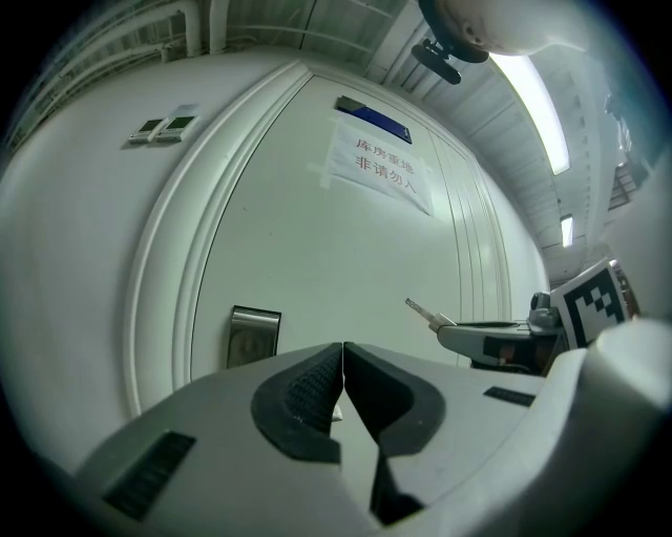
1. So how far is the lock plate at pixel x=253, y=337 from the point at x=357, y=290 (mm)?
180 millimeters.
2. What's the extra depth of the point at x=452, y=195 beyond the lock plate at pixel x=253, y=337 (mm)?
278 millimeters.
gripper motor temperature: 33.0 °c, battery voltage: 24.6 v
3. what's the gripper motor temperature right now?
33.0 °c
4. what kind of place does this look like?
it's indoors, in front of a closed pale door set in a white wall.
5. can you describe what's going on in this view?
a wide fisheye view shows a gripper with dark fingertips closed in front of a large pale door. a white paper sign with red chinese writing is stuck on the door, with a small blue sign above it. to the right there's another piece of equipment with a black and white square marker, and long ceiling lights are on overhead.
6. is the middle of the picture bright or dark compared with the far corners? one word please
bright
